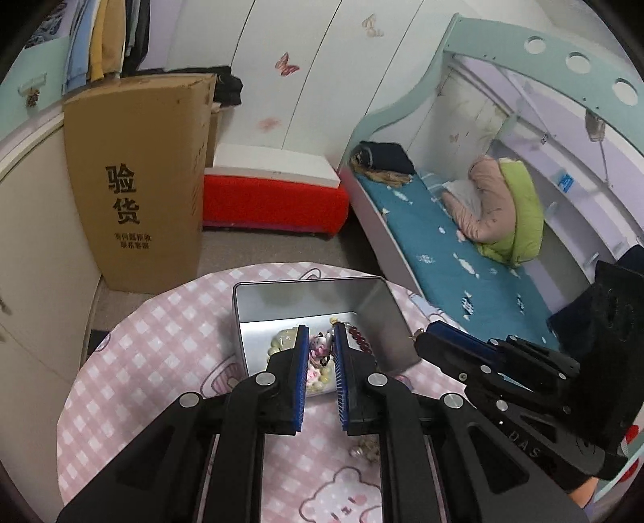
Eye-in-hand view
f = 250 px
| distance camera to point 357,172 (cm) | 131.7 |
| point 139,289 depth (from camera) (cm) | 87.1 |
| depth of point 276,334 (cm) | 23.9 |
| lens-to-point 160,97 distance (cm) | 39.0 |
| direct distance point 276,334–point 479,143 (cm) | 206.5 |
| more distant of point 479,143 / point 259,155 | point 479,143 |
